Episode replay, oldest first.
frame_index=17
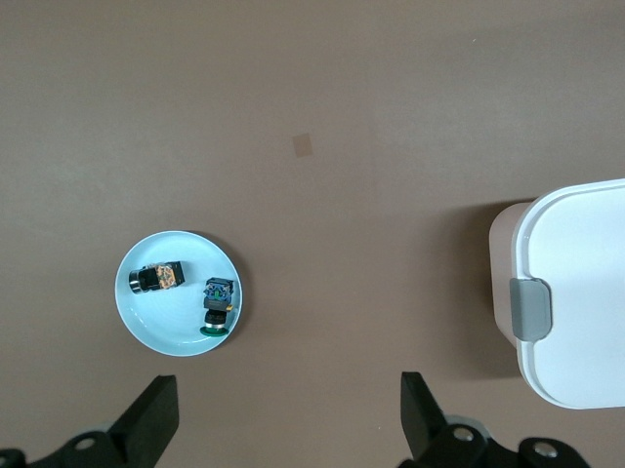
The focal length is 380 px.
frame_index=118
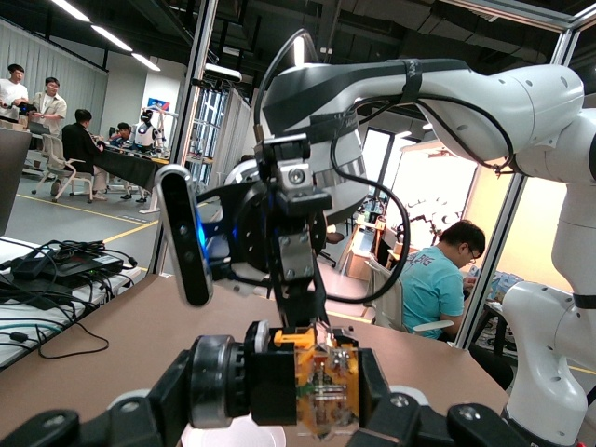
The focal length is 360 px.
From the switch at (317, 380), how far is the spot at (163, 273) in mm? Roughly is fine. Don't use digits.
One thousand three hundred eighteen millimetres
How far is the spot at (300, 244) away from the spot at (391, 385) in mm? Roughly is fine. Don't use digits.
Eight hundred seventy-eight millimetres
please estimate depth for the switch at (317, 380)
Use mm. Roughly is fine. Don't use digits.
One hundred thirty-six millimetres
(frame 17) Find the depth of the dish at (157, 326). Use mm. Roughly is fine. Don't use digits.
Five hundred fifty-nine millimetres
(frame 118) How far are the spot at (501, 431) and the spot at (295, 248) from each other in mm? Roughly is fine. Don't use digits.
One hundred fifty-seven millimetres
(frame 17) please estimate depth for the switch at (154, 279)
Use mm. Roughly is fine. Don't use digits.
Five hundred twenty-one millimetres
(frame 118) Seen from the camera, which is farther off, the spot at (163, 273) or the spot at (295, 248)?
The spot at (163, 273)
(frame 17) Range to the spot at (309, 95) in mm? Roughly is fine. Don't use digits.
Five hundred fourteen millimetres
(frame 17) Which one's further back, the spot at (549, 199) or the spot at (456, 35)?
The spot at (456, 35)
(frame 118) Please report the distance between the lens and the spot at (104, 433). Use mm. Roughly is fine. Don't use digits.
One hundred four millimetres
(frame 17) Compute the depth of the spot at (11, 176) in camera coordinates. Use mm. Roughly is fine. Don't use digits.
Five hundred forty-six millimetres
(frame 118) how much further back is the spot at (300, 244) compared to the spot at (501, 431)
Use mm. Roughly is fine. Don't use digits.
One hundred forty-one millimetres
